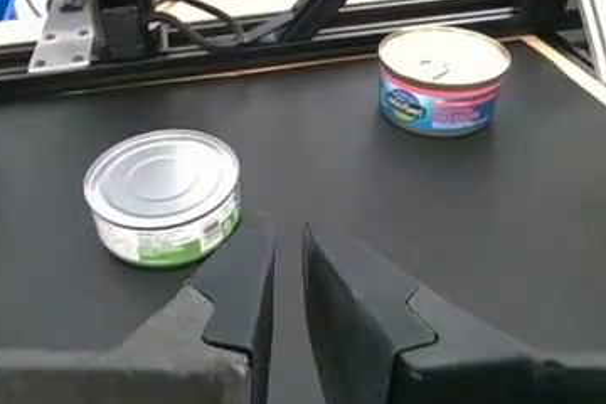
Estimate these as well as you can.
If a curtain were drawn across the photo starting from the right edge, would the blue-and-pink tin at column 445, row 78 be hidden before the centre is?
yes
To set a sponge in the opposite half of the image from the blue-and-pink tin at column 445, row 78, should the robot put it in the right or left half?
left
